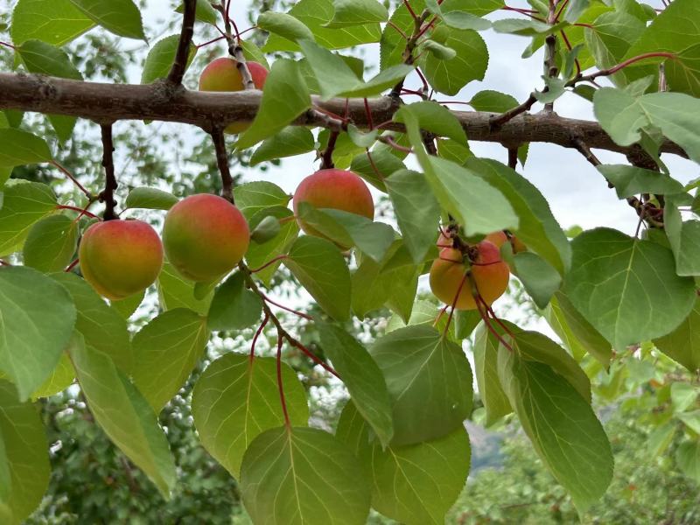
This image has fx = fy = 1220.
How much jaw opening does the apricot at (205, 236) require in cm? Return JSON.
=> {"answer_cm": 4.1}
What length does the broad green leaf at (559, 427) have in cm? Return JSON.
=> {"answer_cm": 8.9}
